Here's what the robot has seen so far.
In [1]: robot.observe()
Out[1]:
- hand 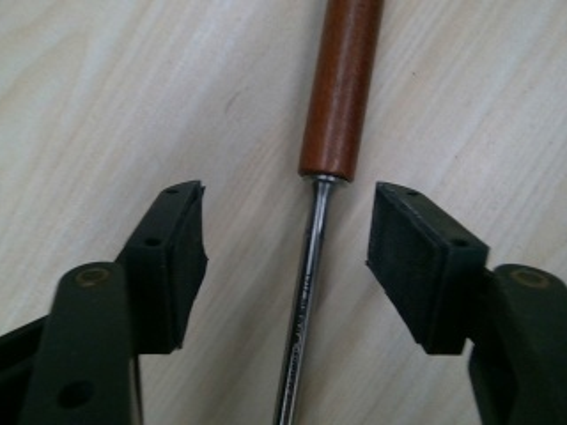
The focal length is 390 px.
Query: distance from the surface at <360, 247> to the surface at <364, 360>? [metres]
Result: ~0.038 m
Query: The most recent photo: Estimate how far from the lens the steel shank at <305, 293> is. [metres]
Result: ~0.116 m
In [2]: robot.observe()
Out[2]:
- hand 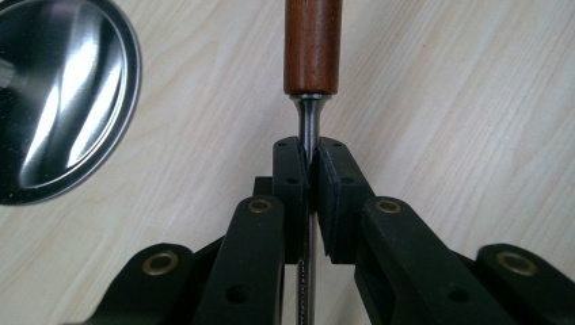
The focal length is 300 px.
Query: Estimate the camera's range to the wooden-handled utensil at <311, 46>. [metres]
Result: ~0.090 m
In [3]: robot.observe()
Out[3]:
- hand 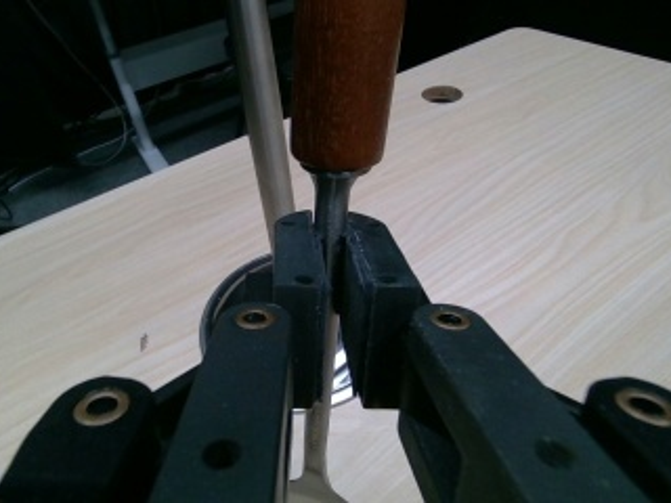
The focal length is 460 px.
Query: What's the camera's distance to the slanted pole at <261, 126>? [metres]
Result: ~0.216 m
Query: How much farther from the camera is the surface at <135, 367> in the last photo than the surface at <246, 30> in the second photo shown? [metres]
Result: 0.138 m
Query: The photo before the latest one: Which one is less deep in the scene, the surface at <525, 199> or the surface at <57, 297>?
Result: the surface at <525, 199>
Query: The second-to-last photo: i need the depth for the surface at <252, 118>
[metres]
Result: ~0.163 m
